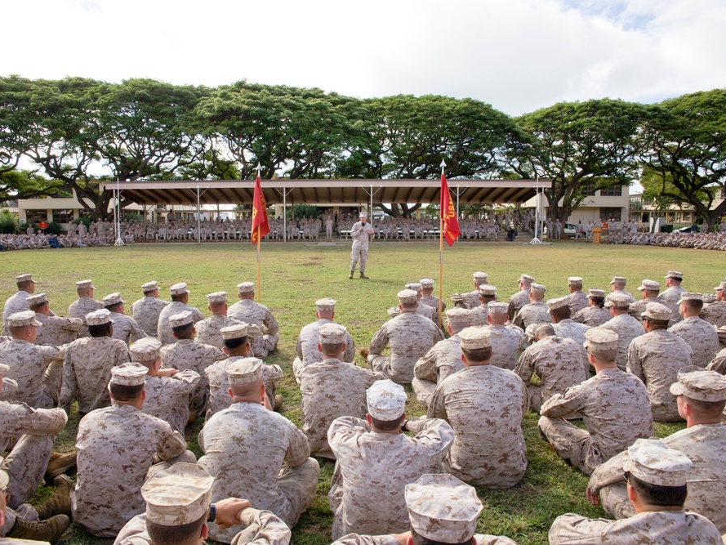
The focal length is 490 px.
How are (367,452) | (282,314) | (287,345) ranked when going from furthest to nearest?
(282,314)
(287,345)
(367,452)

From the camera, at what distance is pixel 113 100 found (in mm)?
28574

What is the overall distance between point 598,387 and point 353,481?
197 centimetres

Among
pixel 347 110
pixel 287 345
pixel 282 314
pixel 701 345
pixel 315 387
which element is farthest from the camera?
pixel 347 110

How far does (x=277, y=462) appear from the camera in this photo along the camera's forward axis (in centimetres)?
287

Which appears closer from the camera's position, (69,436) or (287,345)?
(69,436)

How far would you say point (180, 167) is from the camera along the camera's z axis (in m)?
35.2

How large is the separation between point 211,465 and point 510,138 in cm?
3465

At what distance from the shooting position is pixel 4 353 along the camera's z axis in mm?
4209

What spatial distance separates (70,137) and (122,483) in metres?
31.9

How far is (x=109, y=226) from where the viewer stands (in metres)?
28.8

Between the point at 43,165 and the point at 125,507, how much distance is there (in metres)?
33.6

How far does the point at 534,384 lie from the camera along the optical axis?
5.19 metres

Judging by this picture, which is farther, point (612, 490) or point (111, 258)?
point (111, 258)

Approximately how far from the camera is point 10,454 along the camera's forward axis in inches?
127

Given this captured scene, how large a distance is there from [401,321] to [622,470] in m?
2.84

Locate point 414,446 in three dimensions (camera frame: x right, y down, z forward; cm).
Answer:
(27, 92, 261)

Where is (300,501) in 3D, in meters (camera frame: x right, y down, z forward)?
(-0.39, 1.44, 3.08)

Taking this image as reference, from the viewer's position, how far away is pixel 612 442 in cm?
351

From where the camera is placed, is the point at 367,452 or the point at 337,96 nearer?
the point at 367,452

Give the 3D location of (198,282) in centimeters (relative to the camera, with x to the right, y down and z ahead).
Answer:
(-410, 24, 1215)

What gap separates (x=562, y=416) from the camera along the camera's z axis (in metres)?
3.82

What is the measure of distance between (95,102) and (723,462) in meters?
33.1
